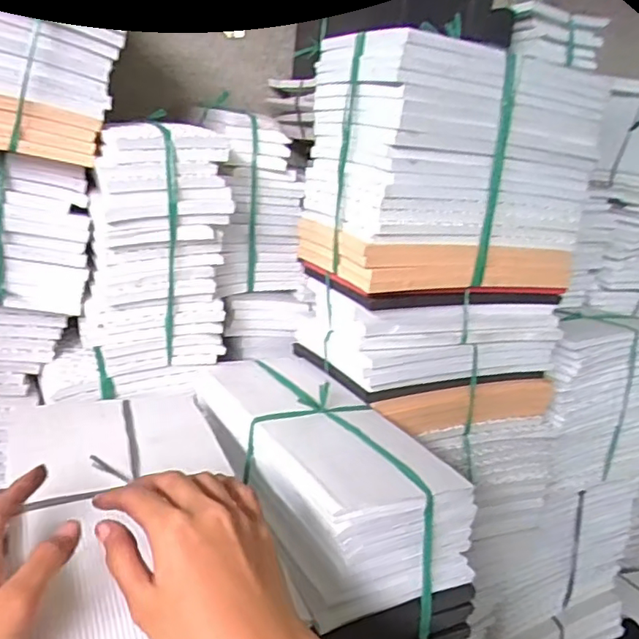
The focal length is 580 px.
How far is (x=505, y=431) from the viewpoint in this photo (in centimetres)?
70.6

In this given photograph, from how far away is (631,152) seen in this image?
1.123 meters

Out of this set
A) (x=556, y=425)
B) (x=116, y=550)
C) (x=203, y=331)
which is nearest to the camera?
(x=116, y=550)

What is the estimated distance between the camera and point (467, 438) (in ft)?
2.219

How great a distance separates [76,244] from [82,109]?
5.06 inches

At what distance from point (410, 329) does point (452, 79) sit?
244 mm

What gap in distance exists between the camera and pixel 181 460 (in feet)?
1.485

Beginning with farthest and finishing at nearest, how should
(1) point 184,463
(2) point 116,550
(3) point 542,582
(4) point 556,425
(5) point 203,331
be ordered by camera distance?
(3) point 542,582, (4) point 556,425, (5) point 203,331, (1) point 184,463, (2) point 116,550

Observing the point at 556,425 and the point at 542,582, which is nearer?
the point at 556,425

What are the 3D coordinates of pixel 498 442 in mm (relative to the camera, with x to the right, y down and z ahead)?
(220, 151, 708)

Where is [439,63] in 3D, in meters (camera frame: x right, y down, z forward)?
(0.108, -0.230, 0.520)

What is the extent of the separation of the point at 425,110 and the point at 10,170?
38.8 cm

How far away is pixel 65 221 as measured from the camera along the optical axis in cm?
56.3

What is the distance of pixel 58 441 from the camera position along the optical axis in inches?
17.65

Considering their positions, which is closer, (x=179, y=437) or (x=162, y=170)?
(x=179, y=437)

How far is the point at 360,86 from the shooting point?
0.570 meters

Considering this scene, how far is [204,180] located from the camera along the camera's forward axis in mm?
558

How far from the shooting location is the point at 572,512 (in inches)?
34.47

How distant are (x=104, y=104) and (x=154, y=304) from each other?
0.198 m

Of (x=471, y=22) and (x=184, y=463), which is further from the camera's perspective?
(x=471, y=22)

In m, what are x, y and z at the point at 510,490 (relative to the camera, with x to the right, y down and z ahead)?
(0.262, 0.235, 0.791)

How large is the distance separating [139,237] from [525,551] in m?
0.697

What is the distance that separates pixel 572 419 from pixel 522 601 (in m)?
0.303
